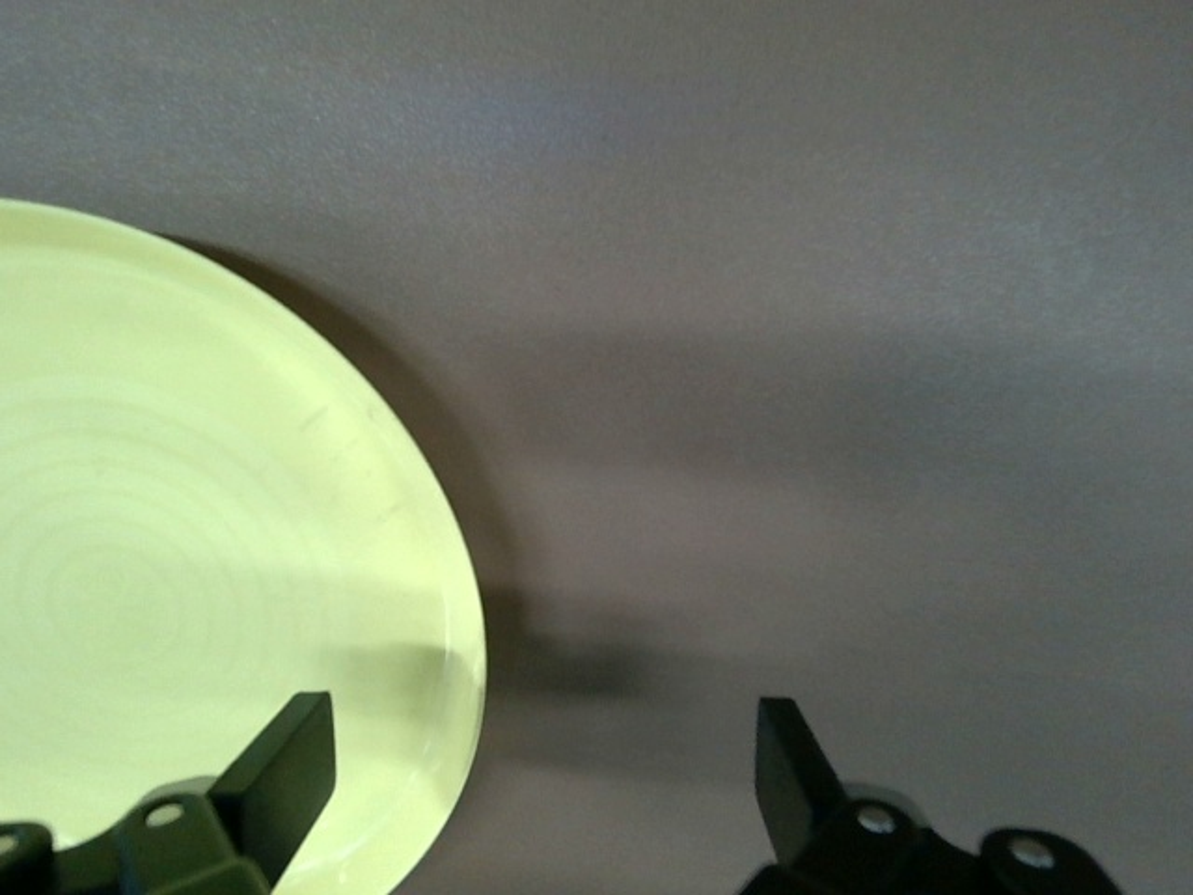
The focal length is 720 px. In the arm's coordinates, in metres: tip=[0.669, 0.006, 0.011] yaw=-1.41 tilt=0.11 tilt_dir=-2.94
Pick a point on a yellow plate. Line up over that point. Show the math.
Yellow plate: pixel (230, 536)
Where the gripper would land: (556, 684)
Gap right in the picture ≈ -0.071 m
Gap up in the picture ≈ 0.041 m
Picture right, in the arm's axes = (cos(yaw), sin(yaw)) = (cos(-1.41), sin(-1.41)) = (0.160, -0.987)
Picture up, in the arm's axes = (-sin(yaw), cos(yaw)) = (0.987, 0.160)
Move = gap right · picture right + gap up · picture up = -0.071 · (0.160, -0.987) + 0.041 · (0.987, 0.160) = (0.029, 0.077) m
Goal = tip + move = (0.669, 0.006) + (0.029, 0.077) = (0.698, 0.083) m
Distance to move = √(0.029² + 0.077²) = 0.082 m
Lined up before moving (within 0.02 m)? 0.082 ≥ 0.02, so no
